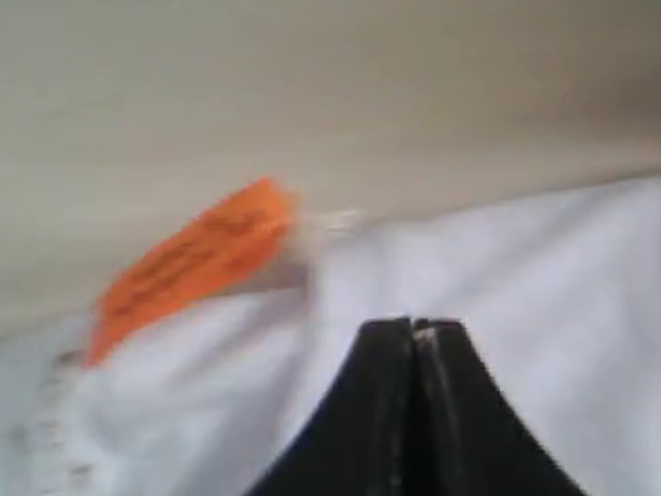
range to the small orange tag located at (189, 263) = 21 centimeters.
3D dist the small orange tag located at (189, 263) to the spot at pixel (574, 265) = 11 centimeters.
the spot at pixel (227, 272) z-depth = 21 centimeters.
